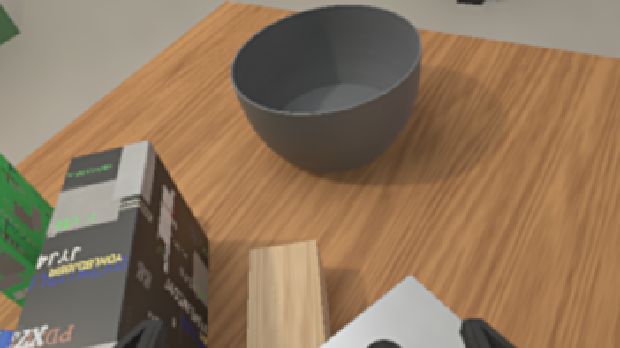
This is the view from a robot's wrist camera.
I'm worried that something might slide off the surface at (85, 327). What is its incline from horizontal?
About 0°
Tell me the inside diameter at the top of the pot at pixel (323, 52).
About 0.183 m
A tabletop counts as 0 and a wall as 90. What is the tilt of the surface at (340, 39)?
About 82°
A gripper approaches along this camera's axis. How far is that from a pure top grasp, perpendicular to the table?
About 45°
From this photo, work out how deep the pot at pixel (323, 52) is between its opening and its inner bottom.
About 0.090 m
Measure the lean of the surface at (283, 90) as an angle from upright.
About 24°
